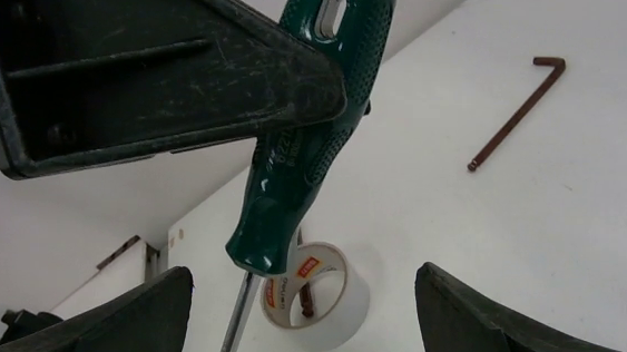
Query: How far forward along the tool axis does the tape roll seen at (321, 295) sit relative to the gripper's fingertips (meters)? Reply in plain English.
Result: The fingertips would come level with the tape roll seen at (321, 295) after a forward move of 0.135 meters.
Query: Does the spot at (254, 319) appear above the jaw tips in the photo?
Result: No.
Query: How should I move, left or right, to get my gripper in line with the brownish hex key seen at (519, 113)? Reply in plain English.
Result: For alignment with the brownish hex key seen at (519, 113), the direction of travel is right.
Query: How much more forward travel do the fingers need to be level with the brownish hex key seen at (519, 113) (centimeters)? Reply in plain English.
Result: For the fingertips to be even with the brownish hex key seen at (519, 113), the arm must advance 27.0 centimeters.
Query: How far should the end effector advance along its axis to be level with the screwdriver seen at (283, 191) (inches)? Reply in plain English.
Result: To be level with the screwdriver seen at (283, 191), the gripper must still advance 0.4 inches.
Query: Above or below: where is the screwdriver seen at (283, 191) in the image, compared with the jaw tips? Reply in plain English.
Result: In the image, the screwdriver seen at (283, 191) is above the jaw tips.
